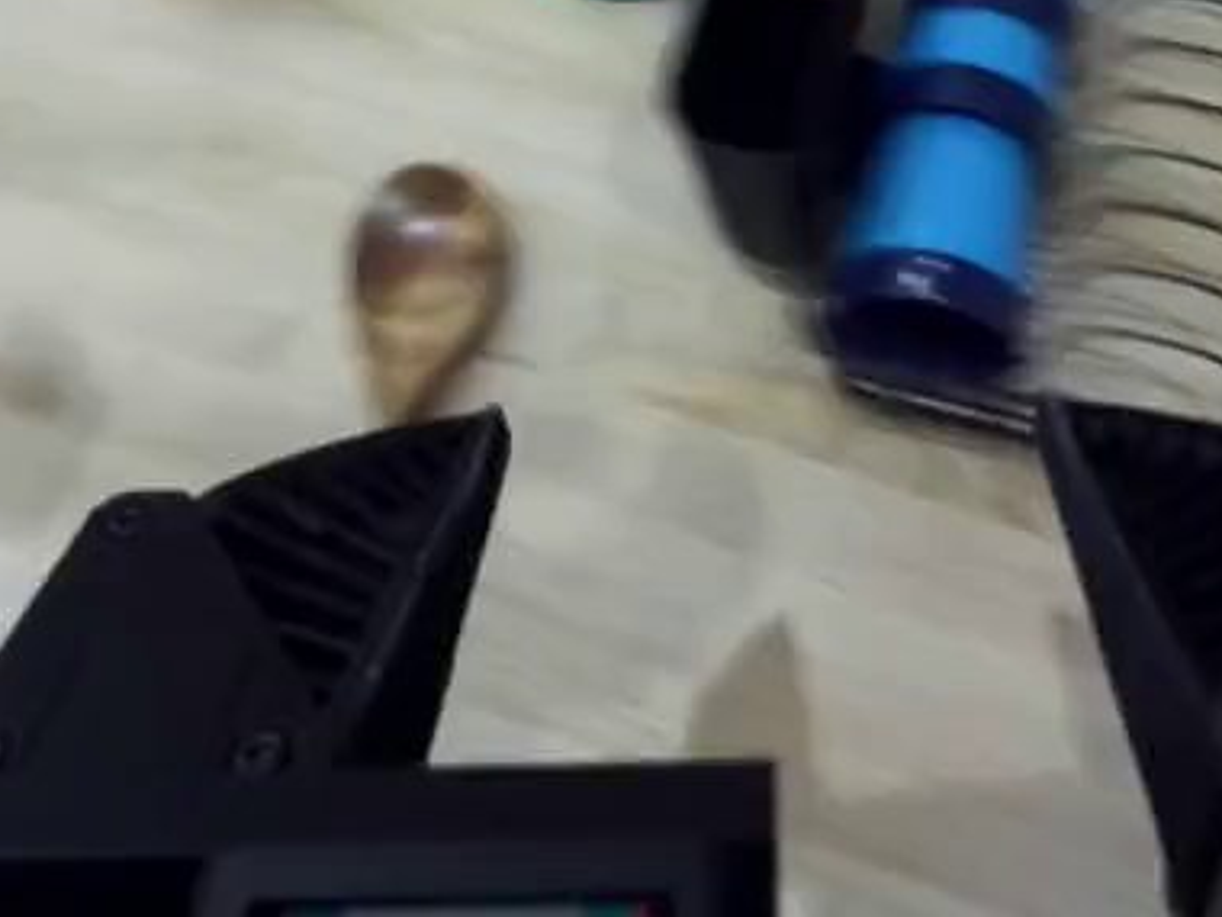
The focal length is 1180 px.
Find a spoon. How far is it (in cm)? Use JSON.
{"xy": [432, 252], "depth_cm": 51.6}
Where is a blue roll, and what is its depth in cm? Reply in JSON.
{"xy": [924, 307], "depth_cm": 44.1}
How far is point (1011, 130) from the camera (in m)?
0.453
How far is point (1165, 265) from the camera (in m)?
0.523
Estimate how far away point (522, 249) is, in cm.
53.4
